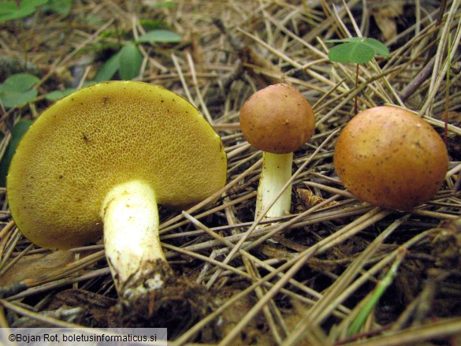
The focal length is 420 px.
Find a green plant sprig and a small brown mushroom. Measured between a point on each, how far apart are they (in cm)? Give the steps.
Green plant sprig: at (356, 53), depth ≈ 16.4 cm
Small brown mushroom: at (276, 139), depth ≈ 14.4 cm
Gap in the image plane ≈ 4.9 cm
Depth gap = 16.4 − 14.4 = 2.0 cm
Distance = √(gap in the image plane² + depth gap²) = √(4.9² + 2.0²) = 5.3 cm
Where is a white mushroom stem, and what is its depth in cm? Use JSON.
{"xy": [132, 239], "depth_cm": 14.1}
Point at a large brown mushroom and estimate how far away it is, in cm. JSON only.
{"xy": [114, 176], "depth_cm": 15.7}
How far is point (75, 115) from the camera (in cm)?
14.2
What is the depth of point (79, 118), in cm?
14.3
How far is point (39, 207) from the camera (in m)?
0.154
